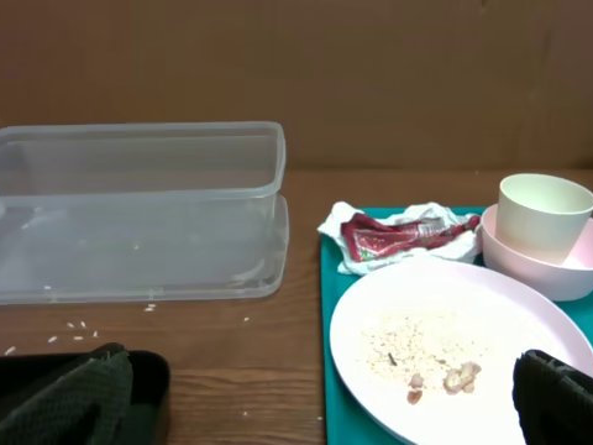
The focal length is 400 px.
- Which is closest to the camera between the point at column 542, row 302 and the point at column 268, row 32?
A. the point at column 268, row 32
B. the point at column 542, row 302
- B
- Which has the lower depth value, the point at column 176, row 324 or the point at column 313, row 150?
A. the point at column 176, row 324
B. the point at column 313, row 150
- A
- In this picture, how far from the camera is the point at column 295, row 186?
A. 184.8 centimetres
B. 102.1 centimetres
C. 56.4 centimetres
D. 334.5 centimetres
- C
